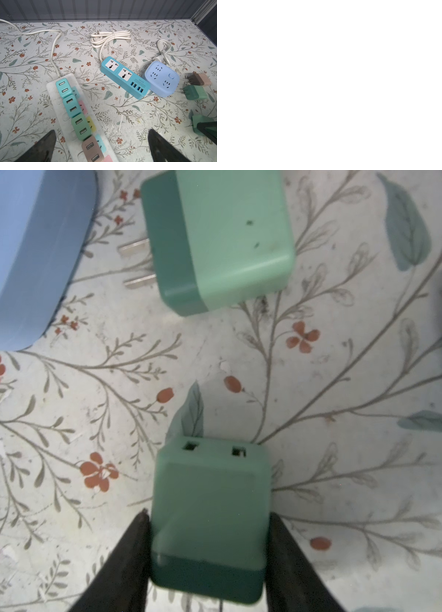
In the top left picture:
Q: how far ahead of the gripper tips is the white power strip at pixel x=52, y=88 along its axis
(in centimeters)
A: 15.1 centimeters more.
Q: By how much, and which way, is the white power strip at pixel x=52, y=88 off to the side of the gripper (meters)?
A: 0.126 meters to the left, more or less.
